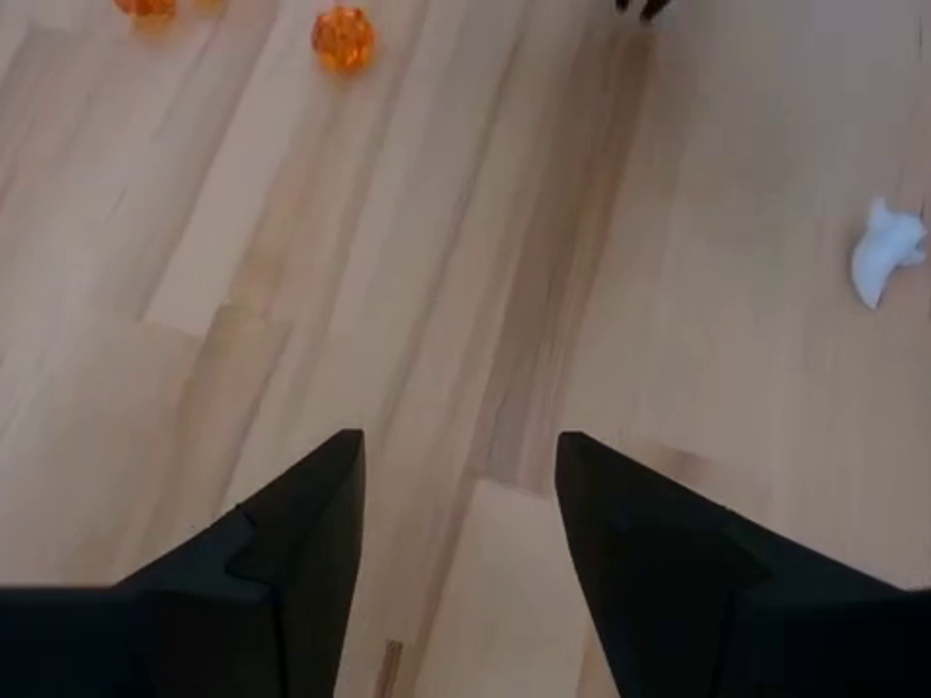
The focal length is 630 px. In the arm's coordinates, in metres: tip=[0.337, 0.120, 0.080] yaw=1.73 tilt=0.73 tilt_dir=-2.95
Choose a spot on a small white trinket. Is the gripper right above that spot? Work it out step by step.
Small white trinket: at (887, 251)
Where the gripper would land: (459, 522)
Offset right in the image ≈ 0.141 m
Offset up in the image ≈ 0.085 m
Image right, in the arm's axes = (cos(yaw), sin(yaw)) = (cos(1.73), sin(1.73)) = (-0.159, 0.987)
Image up, in the arm's axes = (-sin(yaw), cos(yaw)) = (-0.987, -0.159)
Move = offset right × image right + offset up × image up = 0.141 × (-0.159, 0.987) + 0.085 × (-0.987, -0.159) = (-0.106, 0.126) m
Goal = tip + move = (0.337, 0.120) + (-0.106, 0.126) = (0.231, 0.246) m
Distance to move = √((-0.106)² + 0.126²) = 0.165 m
Lined up (within 0.02 m)? 0.165 ≥ 0.02, so no
